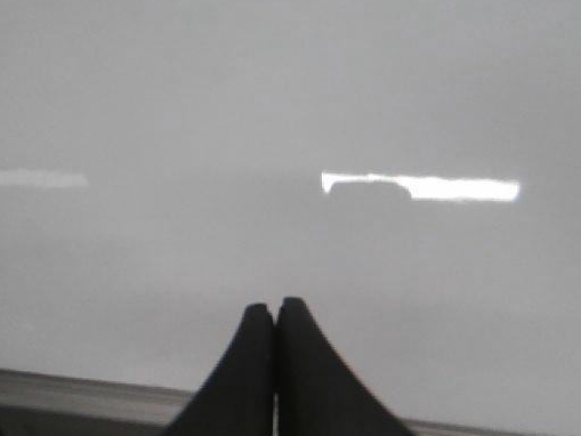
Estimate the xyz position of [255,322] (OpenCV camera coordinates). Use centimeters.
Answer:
(-0.6, 1.9, 10.3)

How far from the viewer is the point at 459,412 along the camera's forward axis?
0.277 meters

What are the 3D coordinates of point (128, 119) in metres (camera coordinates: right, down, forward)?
(-0.085, -0.052, 0.290)

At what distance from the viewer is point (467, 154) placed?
265mm

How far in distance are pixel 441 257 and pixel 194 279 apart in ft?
0.410

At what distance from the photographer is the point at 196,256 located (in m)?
0.292

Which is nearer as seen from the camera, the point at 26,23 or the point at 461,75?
the point at 461,75

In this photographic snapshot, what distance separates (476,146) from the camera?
0.866ft

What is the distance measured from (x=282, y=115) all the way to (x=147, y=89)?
7.3cm

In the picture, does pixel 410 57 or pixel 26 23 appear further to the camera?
pixel 26 23

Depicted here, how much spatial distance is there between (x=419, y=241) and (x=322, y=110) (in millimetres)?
79

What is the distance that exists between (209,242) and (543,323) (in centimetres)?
16.5

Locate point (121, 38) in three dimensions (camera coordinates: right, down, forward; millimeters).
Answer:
(-88, -94, 286)

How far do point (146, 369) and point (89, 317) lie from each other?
0.042 metres

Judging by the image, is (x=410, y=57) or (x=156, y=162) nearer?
(x=410, y=57)

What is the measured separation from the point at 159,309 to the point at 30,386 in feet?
0.285

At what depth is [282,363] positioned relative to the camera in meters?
0.092

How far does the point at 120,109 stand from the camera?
291mm

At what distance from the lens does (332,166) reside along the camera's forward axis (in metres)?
0.275

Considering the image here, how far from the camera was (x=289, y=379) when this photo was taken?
0.088m

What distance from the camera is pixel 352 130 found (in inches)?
10.71
